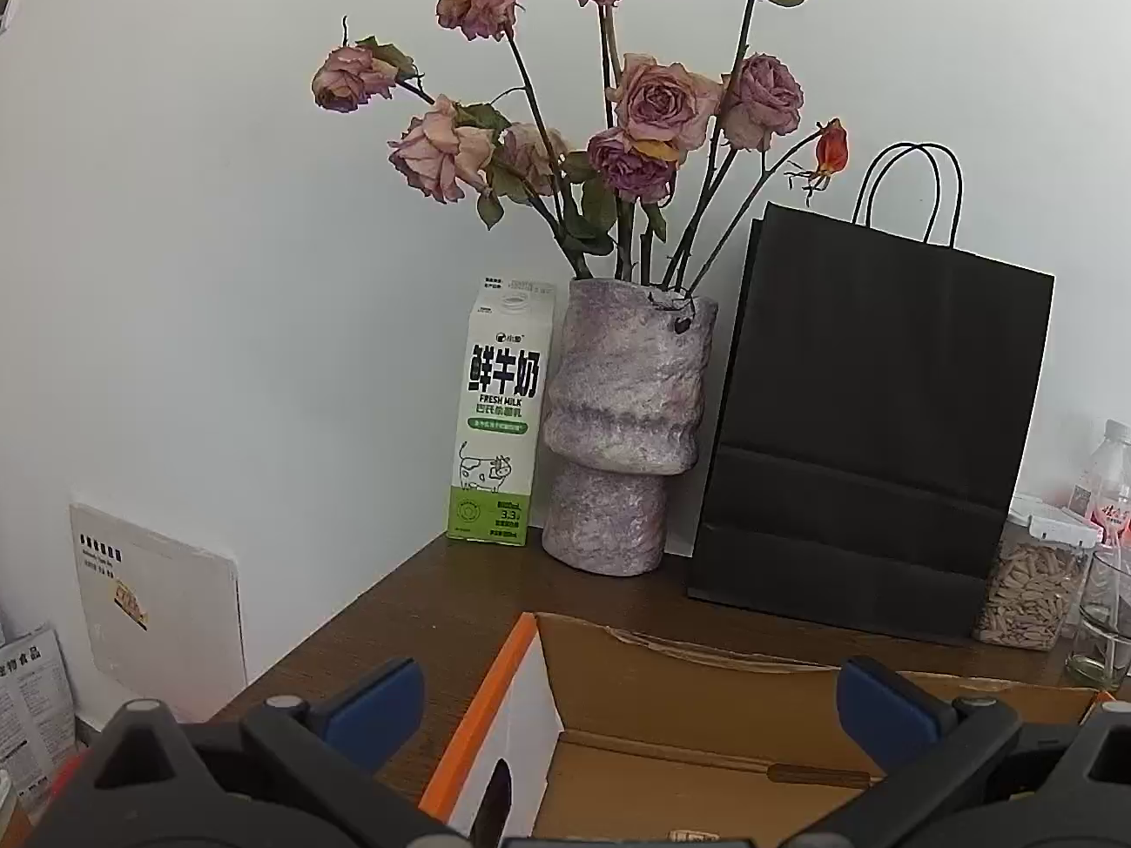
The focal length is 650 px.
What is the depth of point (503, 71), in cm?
55.3
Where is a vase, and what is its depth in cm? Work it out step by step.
Location: (625, 396)
Endpoints: (602, 573), (640, 285)
Size in the image = √((640 - 602)² + (573 - 285)²) = 290 px
True size ≈ 24.0 cm
Depth = focal length × true size / size in the image = 650 × 24.0 / 290 = 53.8 cm
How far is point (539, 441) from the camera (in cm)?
57.1
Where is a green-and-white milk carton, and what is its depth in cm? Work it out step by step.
Location: (508, 326)
Endpoints: (483, 540), (517, 279)
Size in the image = √((517 - 483)² + (540 - 279)²) = 263 px
True size ≈ 23.4 cm
Depth = focal length × true size / size in the image = 650 × 23.4 / 263 = 57.8 cm
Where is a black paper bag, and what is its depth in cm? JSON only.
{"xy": [881, 380], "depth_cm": 48.4}
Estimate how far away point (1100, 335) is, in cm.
52.8
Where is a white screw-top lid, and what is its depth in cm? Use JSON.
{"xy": [1055, 526], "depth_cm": 48.0}
